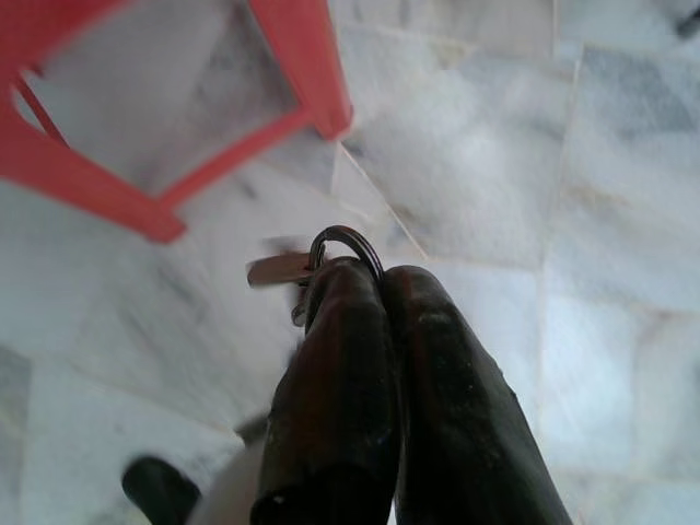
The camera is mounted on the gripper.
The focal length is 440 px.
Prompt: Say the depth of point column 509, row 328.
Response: 65.0cm

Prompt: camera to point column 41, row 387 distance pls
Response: 63.3cm

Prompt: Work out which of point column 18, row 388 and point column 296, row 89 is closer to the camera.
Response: point column 296, row 89

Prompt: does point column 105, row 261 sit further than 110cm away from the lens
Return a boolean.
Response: false

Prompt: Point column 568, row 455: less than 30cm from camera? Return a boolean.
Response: false

